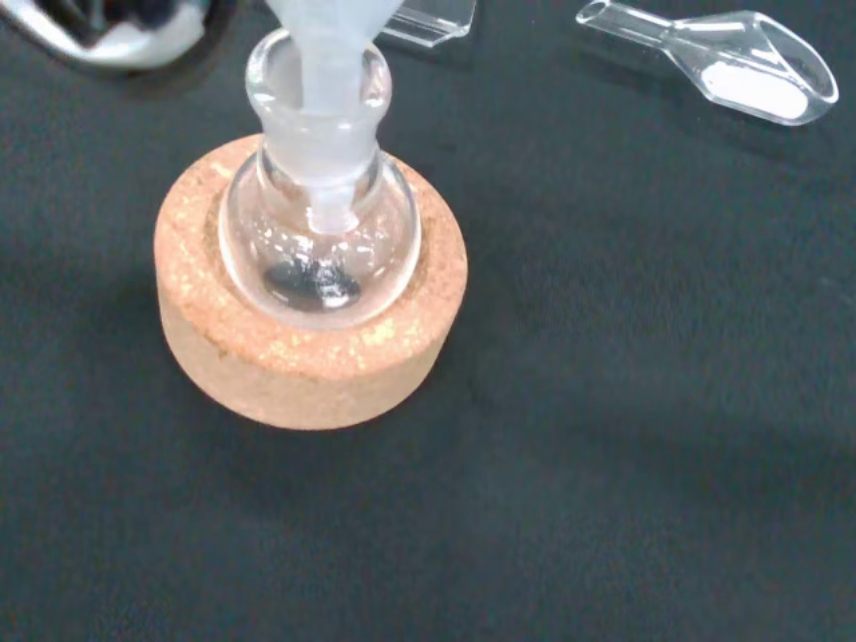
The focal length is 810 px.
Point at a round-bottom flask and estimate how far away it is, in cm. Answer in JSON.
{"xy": [318, 217], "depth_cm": 18.1}
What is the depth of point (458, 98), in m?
0.290
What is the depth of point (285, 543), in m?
0.194
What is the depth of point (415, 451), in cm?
21.5
